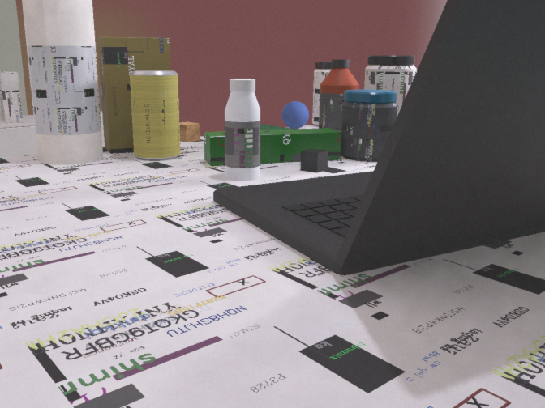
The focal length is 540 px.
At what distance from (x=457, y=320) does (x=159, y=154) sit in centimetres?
52.7

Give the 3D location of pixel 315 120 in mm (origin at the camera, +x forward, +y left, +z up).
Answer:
(1123, -88, 175)

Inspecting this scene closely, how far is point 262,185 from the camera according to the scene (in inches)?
22.05

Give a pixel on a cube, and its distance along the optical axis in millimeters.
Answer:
(314, 160), 680 millimeters

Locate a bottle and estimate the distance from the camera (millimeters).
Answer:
[242, 132], 620 millimeters

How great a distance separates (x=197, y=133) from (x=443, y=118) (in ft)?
2.21

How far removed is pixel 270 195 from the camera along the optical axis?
0.52 metres

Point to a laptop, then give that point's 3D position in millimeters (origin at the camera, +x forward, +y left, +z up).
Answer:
(457, 134), at (315, -107, 40)

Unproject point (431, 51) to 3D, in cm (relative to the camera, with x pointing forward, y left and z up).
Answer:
(26.7, -7.8, 7.5)

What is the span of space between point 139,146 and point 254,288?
0.46 meters

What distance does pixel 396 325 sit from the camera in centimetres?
29.9

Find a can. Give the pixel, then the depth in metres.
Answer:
(155, 115), 0.727 metres

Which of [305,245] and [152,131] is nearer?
[305,245]

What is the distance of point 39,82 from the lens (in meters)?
0.69

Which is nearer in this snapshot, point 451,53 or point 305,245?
point 451,53

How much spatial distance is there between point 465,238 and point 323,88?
0.56m

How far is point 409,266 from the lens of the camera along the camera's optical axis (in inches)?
15.01

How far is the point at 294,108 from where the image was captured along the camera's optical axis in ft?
3.48

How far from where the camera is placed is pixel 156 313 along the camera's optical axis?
306mm

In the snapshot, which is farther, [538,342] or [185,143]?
[185,143]

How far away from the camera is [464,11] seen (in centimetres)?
25.3
